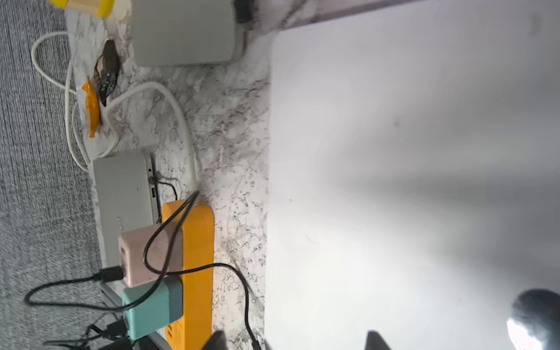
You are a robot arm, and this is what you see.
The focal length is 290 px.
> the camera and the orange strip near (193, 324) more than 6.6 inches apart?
yes
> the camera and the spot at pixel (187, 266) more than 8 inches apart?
yes
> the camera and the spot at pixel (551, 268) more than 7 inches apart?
no
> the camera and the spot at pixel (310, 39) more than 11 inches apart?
no
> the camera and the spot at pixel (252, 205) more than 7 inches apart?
yes
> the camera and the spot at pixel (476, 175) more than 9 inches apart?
no
